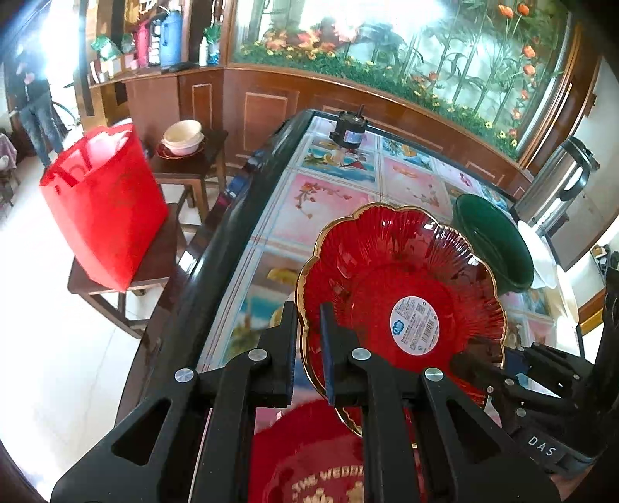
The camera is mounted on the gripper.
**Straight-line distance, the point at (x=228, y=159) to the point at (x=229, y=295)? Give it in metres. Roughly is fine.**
1.36 metres

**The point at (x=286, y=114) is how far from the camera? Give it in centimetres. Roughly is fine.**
109 centimetres

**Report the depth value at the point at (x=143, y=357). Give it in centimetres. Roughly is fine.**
16 centimetres

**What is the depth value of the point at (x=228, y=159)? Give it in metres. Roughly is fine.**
1.35 metres

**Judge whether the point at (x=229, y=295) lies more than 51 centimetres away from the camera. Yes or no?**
no

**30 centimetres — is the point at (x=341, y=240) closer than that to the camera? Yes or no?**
yes

